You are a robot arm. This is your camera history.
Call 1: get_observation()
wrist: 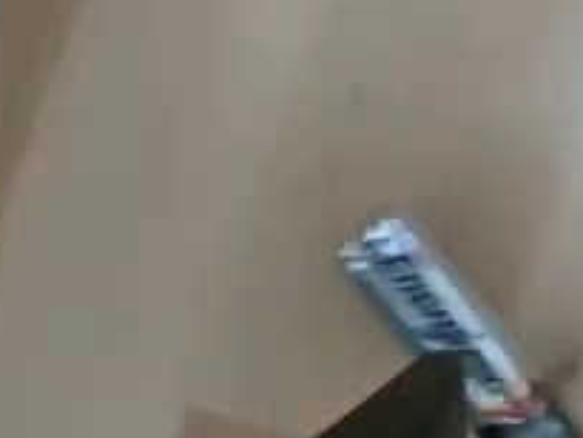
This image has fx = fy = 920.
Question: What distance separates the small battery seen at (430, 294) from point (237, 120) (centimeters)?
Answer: 3.8 cm

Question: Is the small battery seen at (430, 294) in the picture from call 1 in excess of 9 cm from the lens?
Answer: yes

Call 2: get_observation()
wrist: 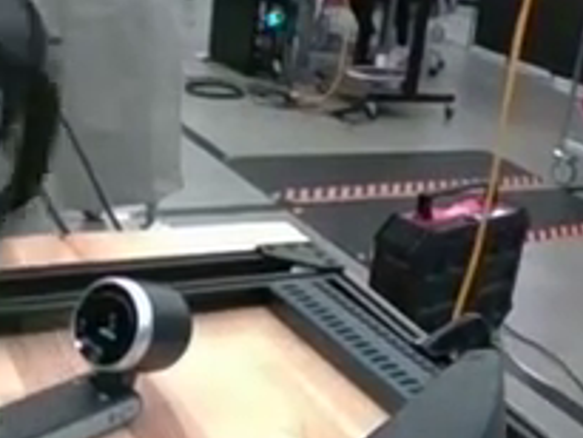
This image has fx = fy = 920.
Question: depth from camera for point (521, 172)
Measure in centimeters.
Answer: 453.2 cm

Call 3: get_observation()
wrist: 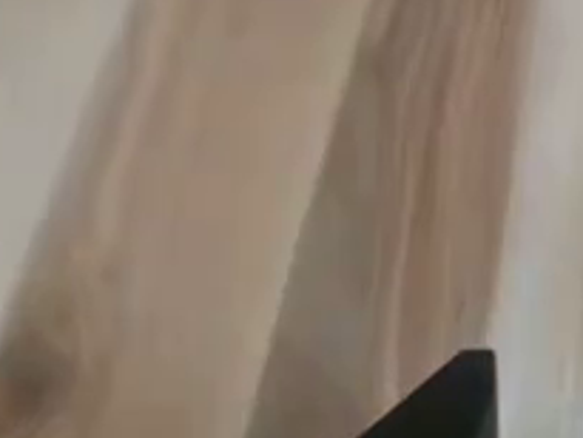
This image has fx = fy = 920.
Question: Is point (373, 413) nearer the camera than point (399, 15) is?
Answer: yes

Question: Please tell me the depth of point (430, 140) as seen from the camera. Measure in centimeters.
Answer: 17.4 cm

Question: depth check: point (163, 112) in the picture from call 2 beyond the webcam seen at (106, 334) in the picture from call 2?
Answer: yes

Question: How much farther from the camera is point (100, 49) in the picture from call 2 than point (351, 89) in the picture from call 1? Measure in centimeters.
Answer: 240.3 cm

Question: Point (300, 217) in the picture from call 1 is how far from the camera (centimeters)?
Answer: 14.2 cm

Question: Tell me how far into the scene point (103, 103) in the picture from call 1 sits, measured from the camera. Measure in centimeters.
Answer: 14.2 cm

